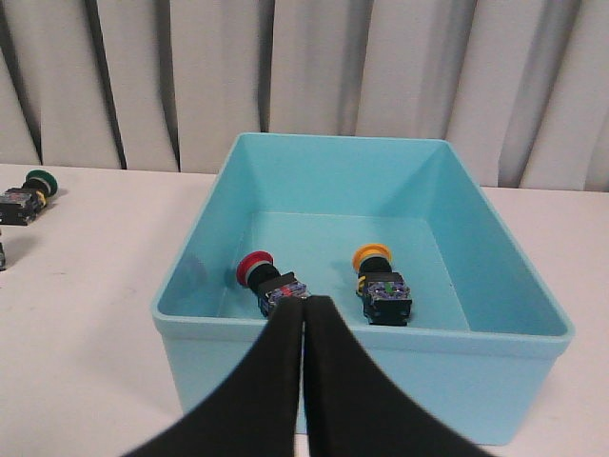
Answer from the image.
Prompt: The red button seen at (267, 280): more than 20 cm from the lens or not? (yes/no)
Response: yes

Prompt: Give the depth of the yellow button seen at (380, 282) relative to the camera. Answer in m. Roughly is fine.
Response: 0.40

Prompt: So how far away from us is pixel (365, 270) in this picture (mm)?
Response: 436

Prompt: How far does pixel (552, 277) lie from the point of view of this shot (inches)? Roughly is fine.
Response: 19

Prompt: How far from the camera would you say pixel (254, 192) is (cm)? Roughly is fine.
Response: 56

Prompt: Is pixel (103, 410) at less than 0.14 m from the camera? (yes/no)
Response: no

